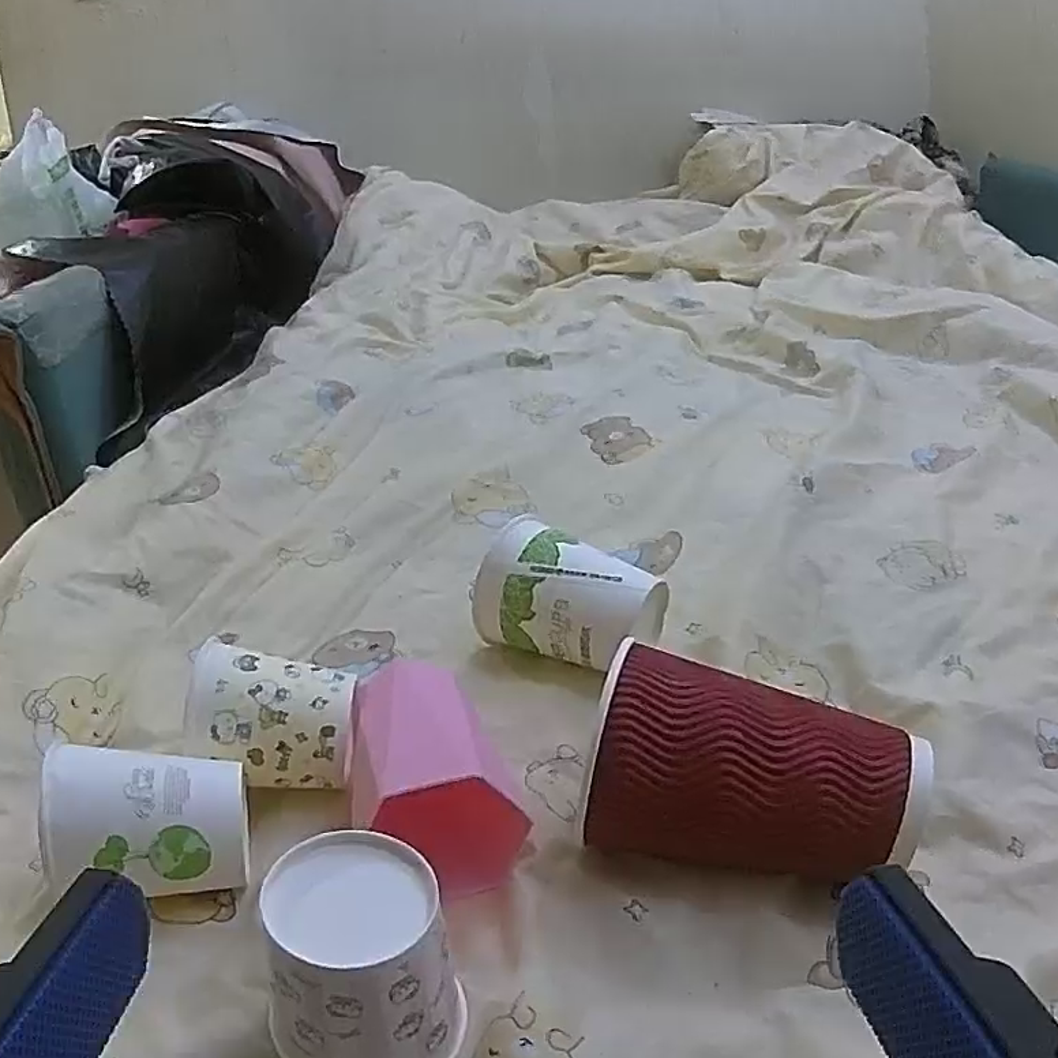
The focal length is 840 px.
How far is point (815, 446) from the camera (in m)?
0.567
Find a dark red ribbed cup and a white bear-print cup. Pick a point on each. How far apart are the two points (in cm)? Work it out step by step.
Dark red ribbed cup: pixel (711, 766), depth ≈ 28.7 cm
White bear-print cup: pixel (361, 982), depth ≈ 21.7 cm
Difference across the image ≈ 12.4 cm
Depth difference = 28.7 − 21.7 = 7.0 cm
Total distance = √(difference across the image² + depth difference²) = √(12.4² + 7.0²) = 14.2 cm
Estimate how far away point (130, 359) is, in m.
0.747
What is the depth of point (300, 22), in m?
1.336
